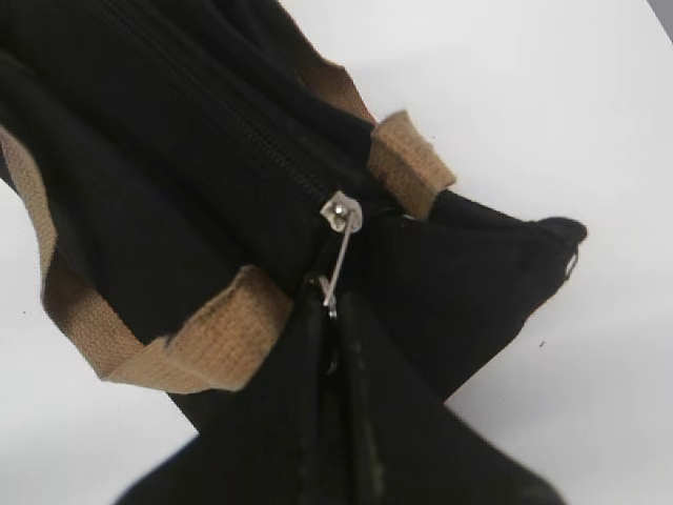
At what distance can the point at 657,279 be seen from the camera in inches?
12.06

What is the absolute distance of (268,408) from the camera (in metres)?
0.076

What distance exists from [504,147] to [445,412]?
0.293 metres

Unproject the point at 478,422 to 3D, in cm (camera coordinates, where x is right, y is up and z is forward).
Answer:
(7.6, -10.3, 28.2)

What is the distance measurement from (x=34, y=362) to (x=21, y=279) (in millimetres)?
53

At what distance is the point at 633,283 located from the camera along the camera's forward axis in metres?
0.306

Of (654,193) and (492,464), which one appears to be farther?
(654,193)

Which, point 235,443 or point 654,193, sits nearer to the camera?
point 235,443

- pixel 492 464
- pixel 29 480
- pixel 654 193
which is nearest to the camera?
pixel 492 464

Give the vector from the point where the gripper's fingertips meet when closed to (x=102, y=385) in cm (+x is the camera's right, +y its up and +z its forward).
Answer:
(-13.2, -6.0, 17.2)

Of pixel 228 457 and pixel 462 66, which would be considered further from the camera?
pixel 462 66

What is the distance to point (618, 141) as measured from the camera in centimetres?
33.8

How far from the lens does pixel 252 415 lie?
74mm

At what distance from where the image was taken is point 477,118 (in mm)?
347

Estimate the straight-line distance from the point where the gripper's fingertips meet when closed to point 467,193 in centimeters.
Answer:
23.0

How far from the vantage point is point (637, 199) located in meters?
0.324

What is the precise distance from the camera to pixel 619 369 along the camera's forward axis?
290mm

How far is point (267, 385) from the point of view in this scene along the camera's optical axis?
0.270ft

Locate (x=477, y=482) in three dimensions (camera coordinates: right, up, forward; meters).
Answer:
(0.015, -0.027, 0.057)

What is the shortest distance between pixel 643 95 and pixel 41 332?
1.343 feet

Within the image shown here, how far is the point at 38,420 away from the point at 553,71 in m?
0.387

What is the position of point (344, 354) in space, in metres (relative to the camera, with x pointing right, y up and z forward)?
(0.001, -0.023, 0.098)

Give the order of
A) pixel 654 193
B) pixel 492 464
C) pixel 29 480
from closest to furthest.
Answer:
pixel 492 464 → pixel 29 480 → pixel 654 193

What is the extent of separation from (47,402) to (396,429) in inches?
11.28

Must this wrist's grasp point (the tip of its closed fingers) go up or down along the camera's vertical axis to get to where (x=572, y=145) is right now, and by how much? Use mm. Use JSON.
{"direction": "up", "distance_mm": 82}

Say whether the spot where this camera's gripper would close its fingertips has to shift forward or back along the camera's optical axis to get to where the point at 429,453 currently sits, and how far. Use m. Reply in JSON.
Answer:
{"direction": "back", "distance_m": 0.057}

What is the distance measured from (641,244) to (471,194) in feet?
0.342
